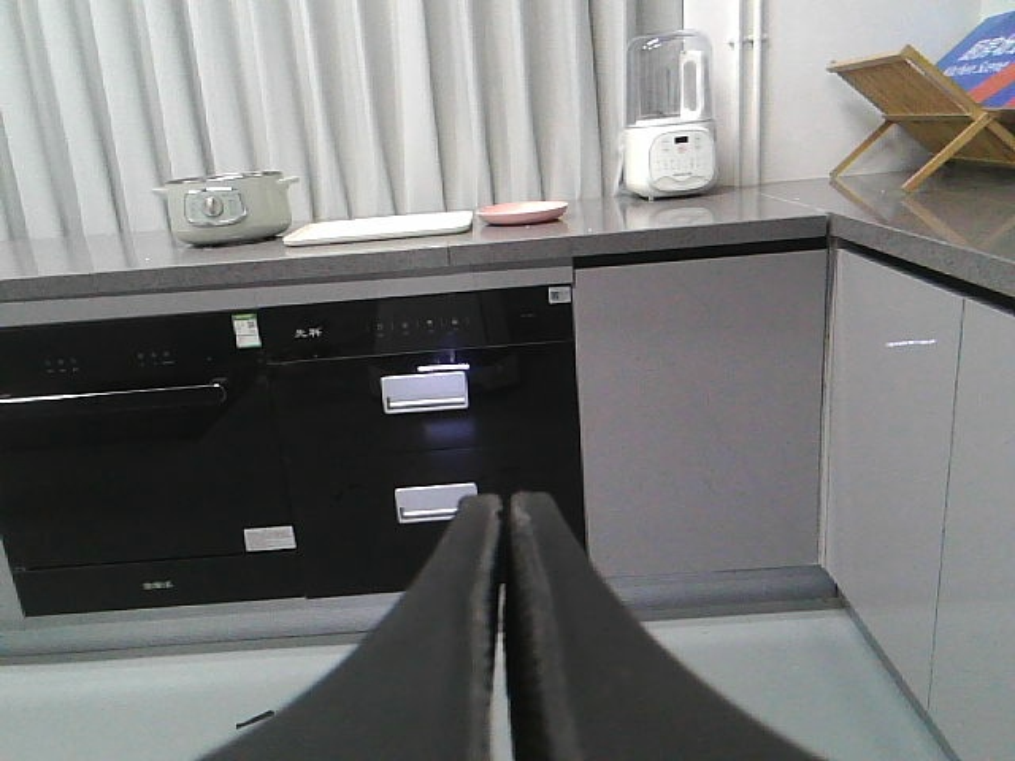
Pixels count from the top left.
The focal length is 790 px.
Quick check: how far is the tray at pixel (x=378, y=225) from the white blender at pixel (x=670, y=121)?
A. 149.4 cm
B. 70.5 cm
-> B. 70.5 cm
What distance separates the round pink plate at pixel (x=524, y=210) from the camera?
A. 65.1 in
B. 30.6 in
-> A. 65.1 in
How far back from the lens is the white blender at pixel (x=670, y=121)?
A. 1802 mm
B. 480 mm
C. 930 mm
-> A. 1802 mm
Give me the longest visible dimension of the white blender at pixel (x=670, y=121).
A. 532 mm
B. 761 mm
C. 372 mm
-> C. 372 mm
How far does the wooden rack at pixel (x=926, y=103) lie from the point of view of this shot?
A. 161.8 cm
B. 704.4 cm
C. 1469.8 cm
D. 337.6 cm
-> A. 161.8 cm
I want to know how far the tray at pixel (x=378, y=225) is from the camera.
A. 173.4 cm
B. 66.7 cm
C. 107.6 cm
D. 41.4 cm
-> A. 173.4 cm
